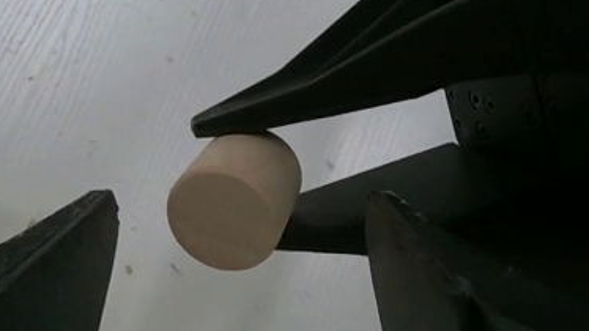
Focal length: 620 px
Input: How wide does the pale round wooden cylinder measure? Use a full sentence.
Output: Width-wise, the pale round wooden cylinder comes in at 2.8 cm.
Input: How far is the pale round wooden cylinder from where the picture was taken? Use a full sentence.
Output: From the lens, the pale round wooden cylinder is about 15.3 cm away.
